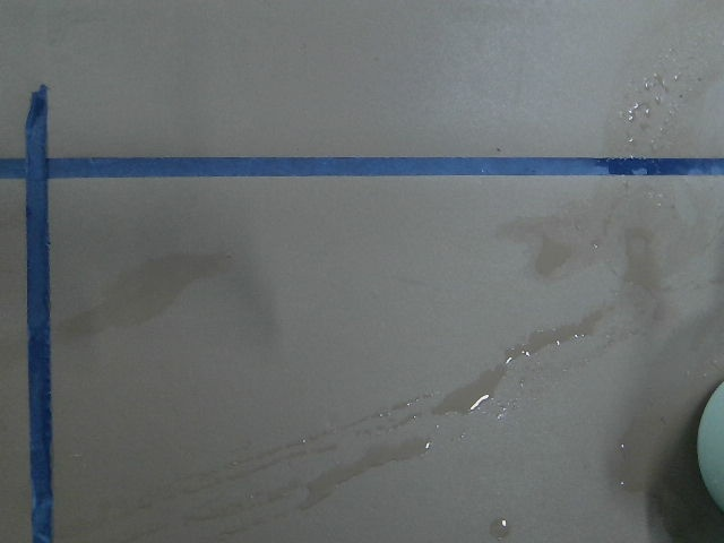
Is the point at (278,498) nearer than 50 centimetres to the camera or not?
Yes
